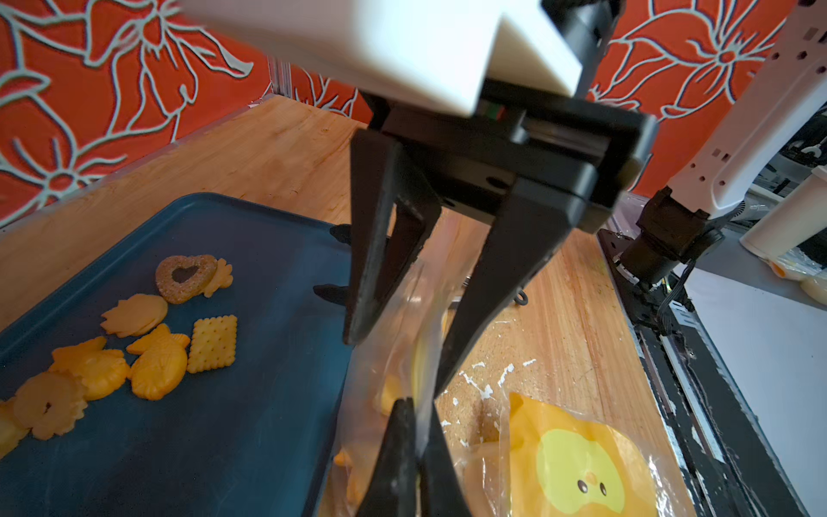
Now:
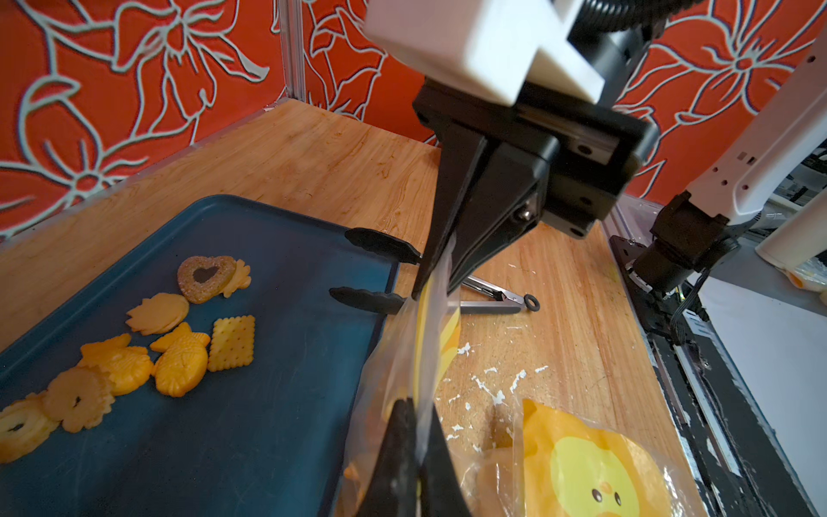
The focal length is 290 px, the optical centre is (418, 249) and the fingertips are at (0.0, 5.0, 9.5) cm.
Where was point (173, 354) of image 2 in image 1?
[151, 356]
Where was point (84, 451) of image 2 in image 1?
[55, 459]
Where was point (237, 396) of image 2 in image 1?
[218, 397]
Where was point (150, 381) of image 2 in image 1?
[126, 384]
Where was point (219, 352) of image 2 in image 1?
[199, 353]
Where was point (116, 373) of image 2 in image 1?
[89, 377]
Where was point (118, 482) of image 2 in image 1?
[91, 490]
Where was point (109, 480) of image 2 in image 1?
[82, 488]
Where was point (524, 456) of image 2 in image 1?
[511, 449]
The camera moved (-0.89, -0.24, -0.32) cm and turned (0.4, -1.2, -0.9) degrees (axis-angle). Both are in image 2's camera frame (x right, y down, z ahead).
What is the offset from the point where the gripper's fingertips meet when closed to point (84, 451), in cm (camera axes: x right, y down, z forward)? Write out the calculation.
Match in image 1: (55, 459)
Lens distortion: small
With the camera's turn undone = (55, 459) rotated by (-0.4, 1.2, 0.9) degrees = (65, 451)
Disparity in x = 65 - 84 = -19 px
Pixels from centre = 65 - 418 = -353 px
Depth = (focal length * move right - pixels from centre * move ahead) / disparity = (290 * (-0.89) - (-353) * (-0.32)) / (-19) = (-258.1 - 112.96) / (-19) = -371.06 / (-19) = 19.5 cm
Right of the camera: about -22.5 cm
Down from the camera: about 12.7 cm
Offset = (right, down, depth) - fingertips = (-22.5, 12.7, 19.5) - (0.0, 5.0, 9.5) = (-22.5, 7.7, 10.0) cm
Is that point where the fingertips would close? no
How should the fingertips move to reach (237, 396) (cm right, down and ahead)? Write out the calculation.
Match in image 1: (218, 397)
Lens distortion: small
With the camera's turn undone = (218, 397) rotated by (-0.4, 1.2, 0.9) degrees = (224, 394)
Disparity in x = 224 - 237 = -13 px
Pixels from centre = 224 - 418 = -194 px
Depth = (focal length * move right - pixels from centre * move ahead) / disparity = (290 * (-0.89) - (-194) * (-0.32)) / (-13) = (-258.1 - 62.08) / (-13) = -320.18 / (-13) = 24.6 cm
Right of the camera: about -15.4 cm
Down from the camera: about 11.7 cm
Offset = (right, down, depth) - fingertips = (-15.4, 11.7, 24.6) - (0.0, 5.0, 9.5) = (-15.4, 6.7, 15.1) cm
Is that point where the fingertips would close? no
